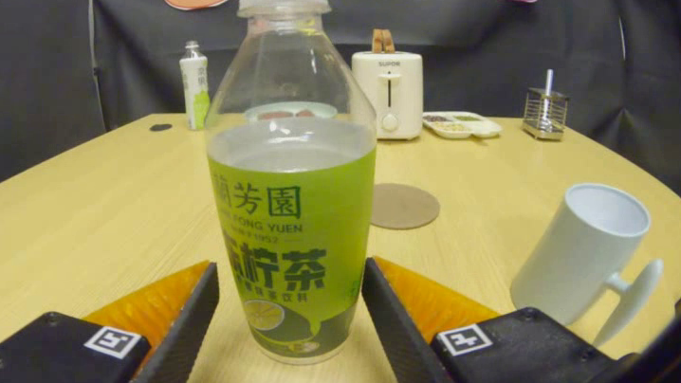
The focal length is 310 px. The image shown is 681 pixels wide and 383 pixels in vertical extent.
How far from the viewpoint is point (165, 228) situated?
0.818 ft

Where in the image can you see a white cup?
[582, 254]

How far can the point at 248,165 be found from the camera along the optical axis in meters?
0.090

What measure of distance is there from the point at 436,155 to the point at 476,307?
0.369m

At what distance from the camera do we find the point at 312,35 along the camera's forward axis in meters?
0.091

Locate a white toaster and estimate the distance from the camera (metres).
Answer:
[388, 93], 0.470 metres

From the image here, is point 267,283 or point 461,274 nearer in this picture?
point 267,283

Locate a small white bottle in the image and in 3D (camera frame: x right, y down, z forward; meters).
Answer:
[193,84], at (-0.289, -0.238, 0.521)

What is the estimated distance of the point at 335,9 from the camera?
0.637m

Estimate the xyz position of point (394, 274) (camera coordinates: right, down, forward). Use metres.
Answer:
(0.026, 0.045, 0.137)

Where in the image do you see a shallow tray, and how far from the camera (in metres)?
(460, 123), 0.571 metres

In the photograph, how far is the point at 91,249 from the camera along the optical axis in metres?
0.201

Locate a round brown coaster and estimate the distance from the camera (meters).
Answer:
[405, 207], 0.303 meters

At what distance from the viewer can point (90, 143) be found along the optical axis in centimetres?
49.4

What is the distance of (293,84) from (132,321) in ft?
0.369

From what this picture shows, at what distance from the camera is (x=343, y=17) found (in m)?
0.649

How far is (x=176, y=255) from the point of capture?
21.8cm

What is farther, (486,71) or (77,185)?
(486,71)

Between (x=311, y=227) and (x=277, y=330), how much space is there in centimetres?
7.0

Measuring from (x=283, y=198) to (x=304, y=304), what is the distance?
5.7 centimetres

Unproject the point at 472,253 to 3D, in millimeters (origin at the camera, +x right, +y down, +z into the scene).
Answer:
(111, 63, 234)

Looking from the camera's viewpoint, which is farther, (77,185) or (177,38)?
(177,38)

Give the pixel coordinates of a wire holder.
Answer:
[543,113]
